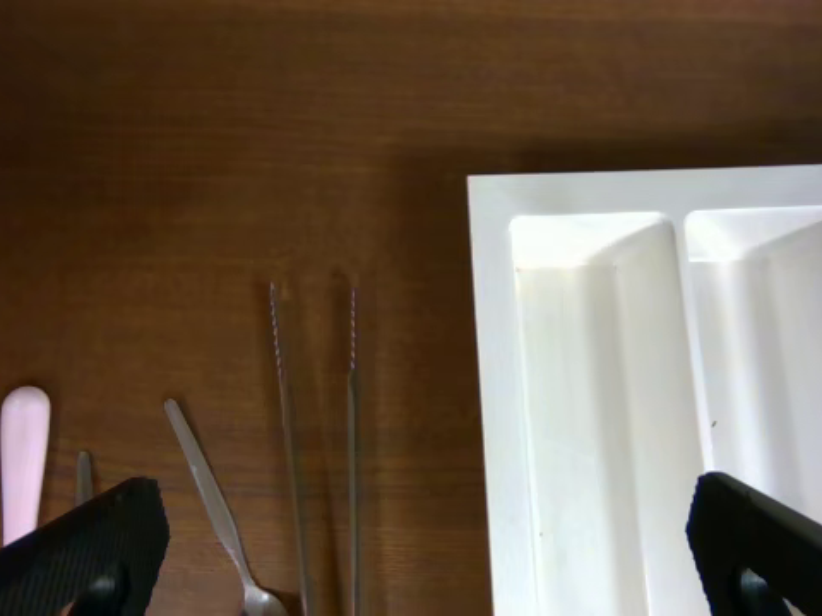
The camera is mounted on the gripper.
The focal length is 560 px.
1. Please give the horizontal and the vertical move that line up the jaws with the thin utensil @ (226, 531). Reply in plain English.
Jog 9.8 centimeters left and 14.0 centimeters down.
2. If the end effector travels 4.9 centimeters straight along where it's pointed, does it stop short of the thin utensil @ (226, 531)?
Yes.
